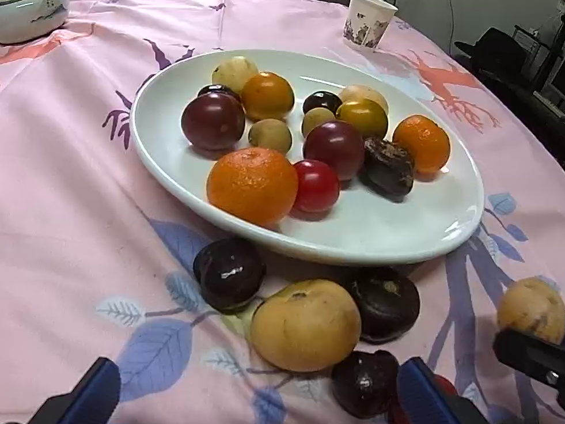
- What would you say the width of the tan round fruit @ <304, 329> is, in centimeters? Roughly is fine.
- 4 cm
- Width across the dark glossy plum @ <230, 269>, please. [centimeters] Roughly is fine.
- 3 cm
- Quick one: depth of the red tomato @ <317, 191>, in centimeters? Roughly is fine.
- 19 cm
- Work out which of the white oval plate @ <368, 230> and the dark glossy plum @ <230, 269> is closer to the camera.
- the dark glossy plum
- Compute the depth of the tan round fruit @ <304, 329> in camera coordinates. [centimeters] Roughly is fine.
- 13 cm
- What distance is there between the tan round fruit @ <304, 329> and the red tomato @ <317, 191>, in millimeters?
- 86 mm
